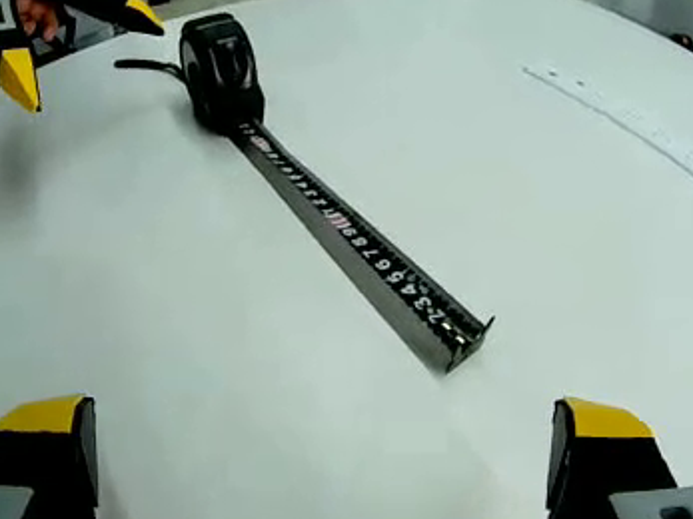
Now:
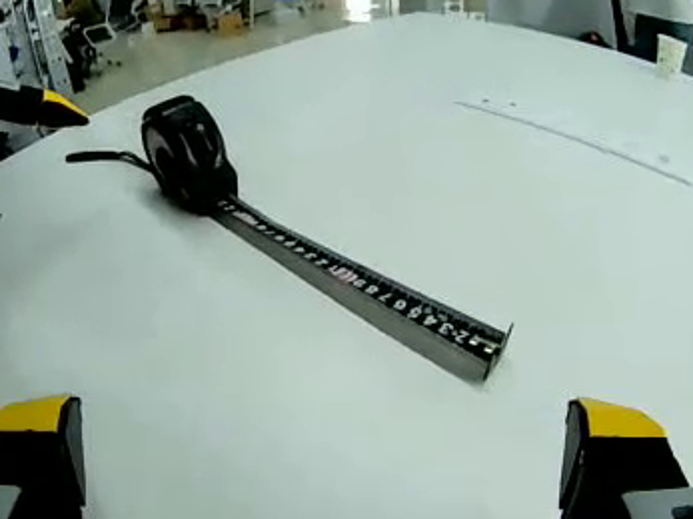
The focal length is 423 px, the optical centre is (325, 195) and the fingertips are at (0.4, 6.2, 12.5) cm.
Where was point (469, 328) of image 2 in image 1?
[447, 309]
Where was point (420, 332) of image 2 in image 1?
[394, 300]
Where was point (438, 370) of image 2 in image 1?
[403, 346]
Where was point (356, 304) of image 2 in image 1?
[341, 254]
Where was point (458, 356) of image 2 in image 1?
[427, 337]
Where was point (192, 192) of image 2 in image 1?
[214, 109]
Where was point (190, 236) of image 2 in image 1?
[206, 154]
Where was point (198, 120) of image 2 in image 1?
[230, 39]
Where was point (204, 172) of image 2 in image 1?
[230, 92]
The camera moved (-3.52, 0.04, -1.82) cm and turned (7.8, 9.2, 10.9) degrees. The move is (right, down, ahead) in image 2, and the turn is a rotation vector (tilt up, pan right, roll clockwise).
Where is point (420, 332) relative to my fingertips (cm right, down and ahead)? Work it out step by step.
In image 1: (394, 300)
Lens distortion: small
Without the rotation = (394, 300) rotated by (-7.8, -9.2, -10.9) degrees = (352, 352)
Parallax in x = 352 − 420 = -68 px
Pixels from centre = 352 − 325 = 27 px
Depth = (focal length × move right − pixels from centre × move ahead) ÷ parallax = (423 × (-3.52) − 27 × (-1.82)) ÷ (-68) = (-1488.96 − (-49.14)) ÷ (-68) = -1439.82 ÷ (-68) = 21.2 cm
Right of the camera ≈ 5.0 cm
Down from the camera ≈ 7.3 cm
From the fingertips = (right, down, depth) − fingertips = (5.0, 7.3, 21.2) − (0.4, 6.2, 12.5) = (4.6, 1.1, 8.7) cm
Between the fingers? no
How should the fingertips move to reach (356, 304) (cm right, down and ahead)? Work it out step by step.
In image 1: (341, 254)
Lens distortion: small
Without the rotation = (341, 254) rotated by (-7.8, -9.2, -10.9) degrees = (290, 317)
Parallax in x = 290 − 356 = -66 px
Pixels from centre = 290 − 325 = -35 px
Depth = (focal length × move right − pixels from centre × move ahead) ÷ parallax = (423 × (-3.52) − (-35) × (-1.82)) ÷ (-66) = (-1488.96 − 63.7) ÷ (-66) = -1552.66 ÷ (-66) = 23.5 cm
Right of the camera ≈ 1.8 cm
Down from the camera ≈ 6.2 cm
From the fingertips = (right, down, depth) − fingertips = (1.8, 6.2, 23.5) − (0.4, 6.2, 12.5) = (1.4, 0.0, 11.0) cm
Between the fingers? no
